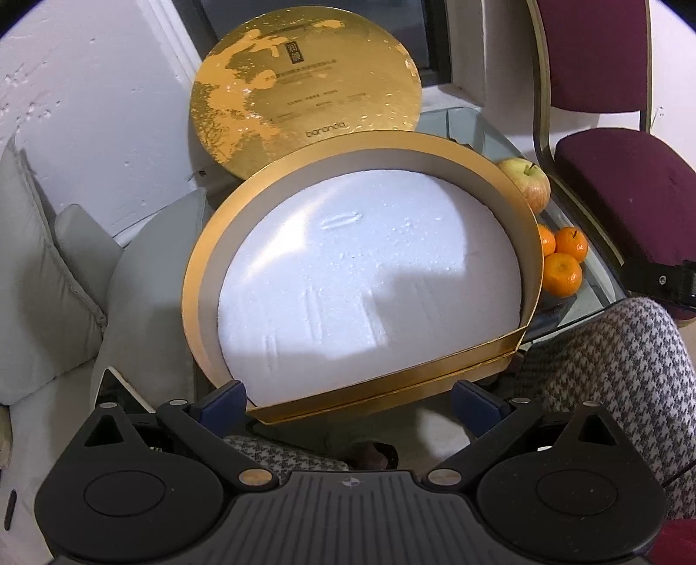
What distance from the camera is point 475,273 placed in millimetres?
309

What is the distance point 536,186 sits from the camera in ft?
0.976

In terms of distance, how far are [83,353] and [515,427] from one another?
675mm

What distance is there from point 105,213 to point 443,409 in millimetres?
840

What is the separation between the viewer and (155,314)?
0.388m

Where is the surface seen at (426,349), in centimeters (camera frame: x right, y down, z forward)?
(6.6, 4.1, 28.3)

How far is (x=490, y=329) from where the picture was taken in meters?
0.278

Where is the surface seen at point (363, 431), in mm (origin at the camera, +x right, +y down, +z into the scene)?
(22, 274, 660)

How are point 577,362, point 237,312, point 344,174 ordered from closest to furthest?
point 577,362 < point 237,312 < point 344,174

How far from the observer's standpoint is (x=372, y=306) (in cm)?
31.7

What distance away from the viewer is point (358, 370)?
0.288 m

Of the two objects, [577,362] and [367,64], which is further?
[367,64]

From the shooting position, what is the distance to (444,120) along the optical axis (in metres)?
0.534

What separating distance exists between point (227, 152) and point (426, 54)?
1.563ft

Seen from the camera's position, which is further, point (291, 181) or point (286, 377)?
point (291, 181)

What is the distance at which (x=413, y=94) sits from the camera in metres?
0.412

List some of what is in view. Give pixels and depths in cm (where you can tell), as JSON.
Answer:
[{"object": "white foam disc", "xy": [370, 278], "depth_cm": 33.3}, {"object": "round shallow gift box", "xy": [204, 278], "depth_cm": 34.2}, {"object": "white wall", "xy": [87, 108]}]

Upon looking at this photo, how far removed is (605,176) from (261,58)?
554 mm
